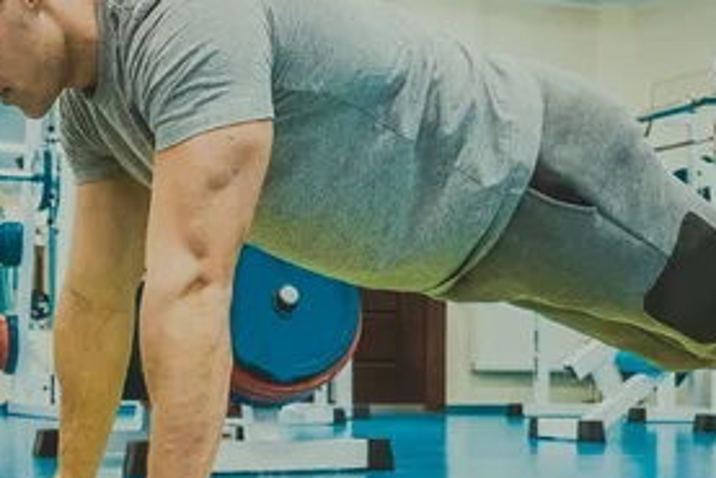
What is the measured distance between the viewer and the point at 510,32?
28.8 ft

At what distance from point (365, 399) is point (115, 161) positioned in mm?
6973

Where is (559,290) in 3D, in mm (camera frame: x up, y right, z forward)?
(-72, 280, 1704)

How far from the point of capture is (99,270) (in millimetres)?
1806

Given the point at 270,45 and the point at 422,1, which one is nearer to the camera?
the point at 270,45

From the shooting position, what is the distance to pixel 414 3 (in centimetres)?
854

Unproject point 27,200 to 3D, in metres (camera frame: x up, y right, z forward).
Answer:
(0.16, -1.37, 5.14)

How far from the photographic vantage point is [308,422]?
594cm

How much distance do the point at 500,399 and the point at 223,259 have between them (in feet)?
24.1

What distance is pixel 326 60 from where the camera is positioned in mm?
1477

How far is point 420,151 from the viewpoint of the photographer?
1.55 meters

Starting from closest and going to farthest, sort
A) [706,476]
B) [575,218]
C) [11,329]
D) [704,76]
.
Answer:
1. [575,218]
2. [706,476]
3. [11,329]
4. [704,76]

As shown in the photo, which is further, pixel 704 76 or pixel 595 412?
pixel 704 76

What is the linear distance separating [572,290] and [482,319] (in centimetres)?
680

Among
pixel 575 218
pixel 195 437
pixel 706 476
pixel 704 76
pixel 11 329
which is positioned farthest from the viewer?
pixel 704 76

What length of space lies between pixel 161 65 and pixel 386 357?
7419mm

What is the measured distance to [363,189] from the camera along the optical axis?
1.53 meters

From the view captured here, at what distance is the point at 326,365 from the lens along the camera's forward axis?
310cm

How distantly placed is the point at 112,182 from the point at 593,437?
3206 millimetres

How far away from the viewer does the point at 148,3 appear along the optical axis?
1449mm

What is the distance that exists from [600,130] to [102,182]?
72 cm

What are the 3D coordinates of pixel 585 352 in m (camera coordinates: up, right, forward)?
(-0.50, 1.00, 5.38)
